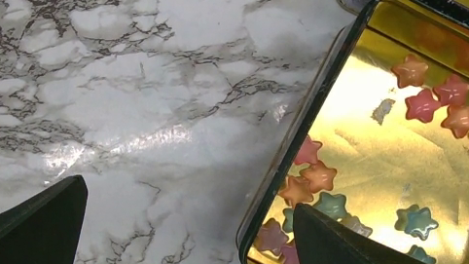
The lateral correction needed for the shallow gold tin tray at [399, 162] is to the right.
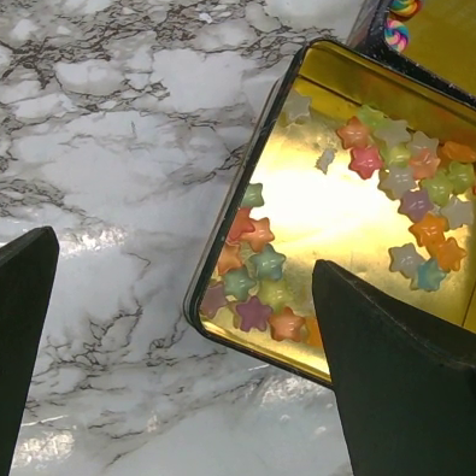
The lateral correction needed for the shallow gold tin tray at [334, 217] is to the right.
